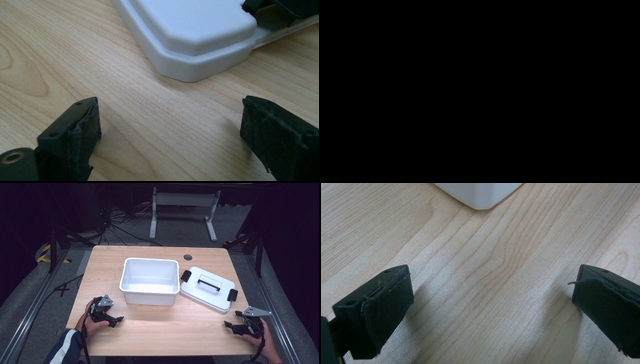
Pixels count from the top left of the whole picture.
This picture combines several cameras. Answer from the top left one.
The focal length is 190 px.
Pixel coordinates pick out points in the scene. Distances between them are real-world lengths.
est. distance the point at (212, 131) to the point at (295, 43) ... 9.6 centimetres.
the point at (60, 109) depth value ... 10.9 centimetres.
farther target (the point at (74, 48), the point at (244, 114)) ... The point at (74, 48).
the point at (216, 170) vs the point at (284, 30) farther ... The point at (284, 30).
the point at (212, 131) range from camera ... 10.5 centimetres.
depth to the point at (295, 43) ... 14.0 centimetres.
